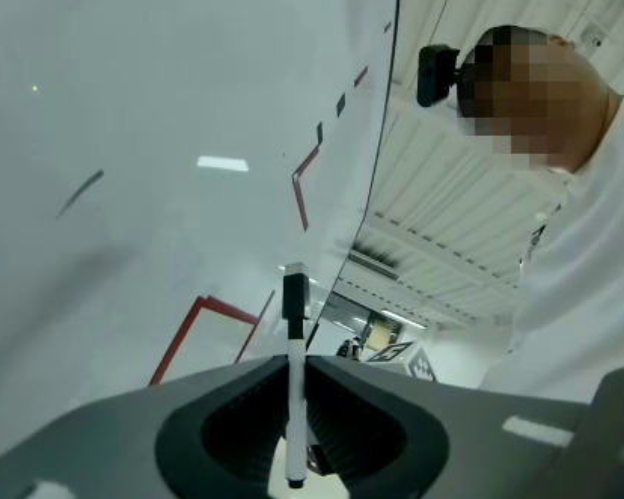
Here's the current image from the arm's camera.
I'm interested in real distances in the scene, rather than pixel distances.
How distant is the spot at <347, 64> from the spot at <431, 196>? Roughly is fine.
roughly 239cm
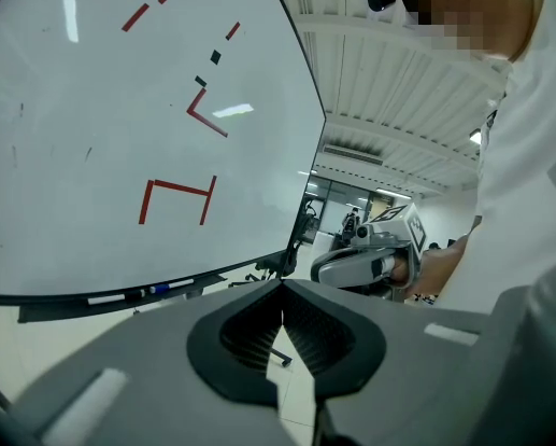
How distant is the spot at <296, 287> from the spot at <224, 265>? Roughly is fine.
roughly 45cm
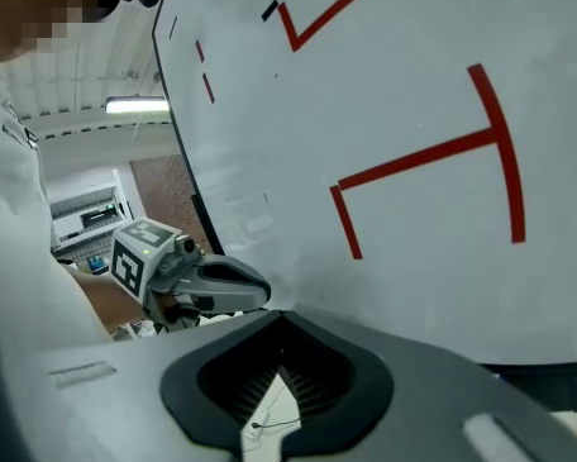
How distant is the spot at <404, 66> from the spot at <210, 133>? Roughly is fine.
roughly 31cm
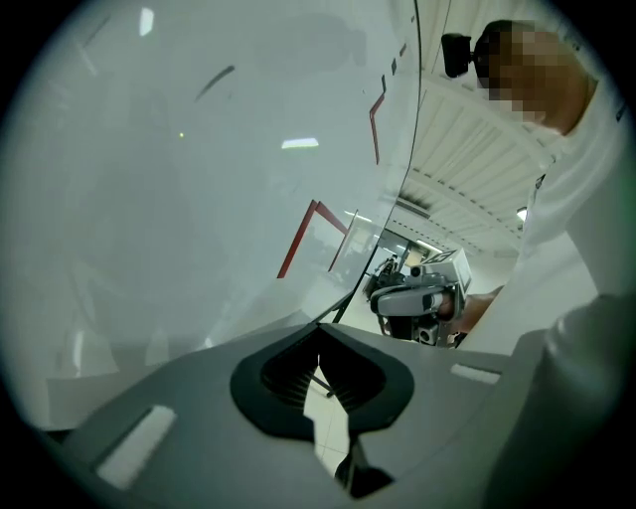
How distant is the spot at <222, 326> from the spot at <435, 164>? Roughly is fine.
roughly 289cm
